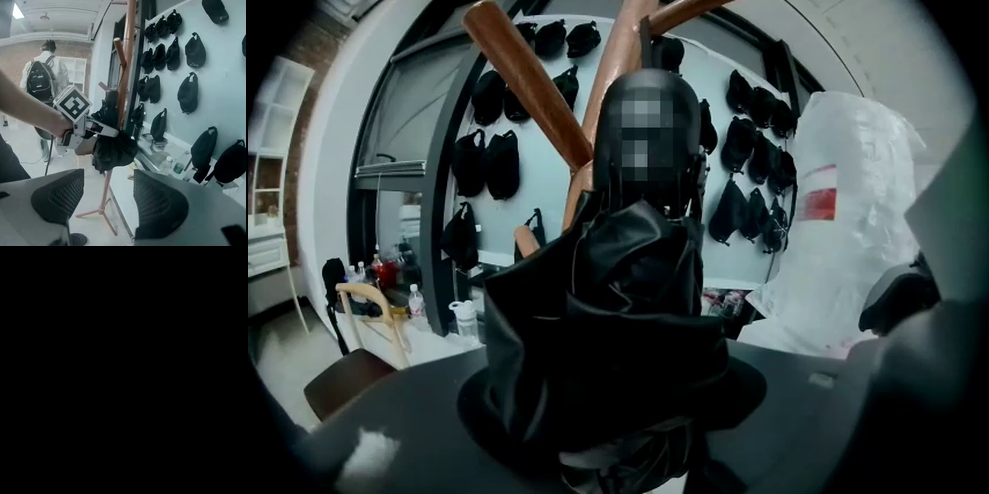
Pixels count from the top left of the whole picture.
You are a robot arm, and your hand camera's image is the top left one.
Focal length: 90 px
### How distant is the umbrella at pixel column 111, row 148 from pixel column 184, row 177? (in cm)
84.6 centimetres

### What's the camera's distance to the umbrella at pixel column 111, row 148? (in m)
0.286 metres

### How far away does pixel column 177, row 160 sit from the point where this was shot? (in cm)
78.7 centimetres

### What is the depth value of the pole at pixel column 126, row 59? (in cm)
25.5 centimetres

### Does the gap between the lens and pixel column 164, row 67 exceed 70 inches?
nope

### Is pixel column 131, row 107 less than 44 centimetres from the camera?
nope

